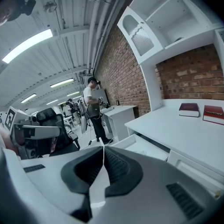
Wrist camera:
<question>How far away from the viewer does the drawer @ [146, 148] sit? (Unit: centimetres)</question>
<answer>Roughly 47.4 centimetres.</answer>
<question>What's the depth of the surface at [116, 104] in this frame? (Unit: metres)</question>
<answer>Roughly 2.159 metres.</answer>
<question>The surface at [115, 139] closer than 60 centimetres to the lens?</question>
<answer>No.</answer>
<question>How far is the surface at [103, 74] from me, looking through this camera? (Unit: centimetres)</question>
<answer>Roughly 216.9 centimetres.</answer>
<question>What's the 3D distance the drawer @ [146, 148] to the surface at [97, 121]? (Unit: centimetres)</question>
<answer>Roughly 120.5 centimetres.</answer>
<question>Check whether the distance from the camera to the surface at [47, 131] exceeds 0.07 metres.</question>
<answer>Yes.</answer>
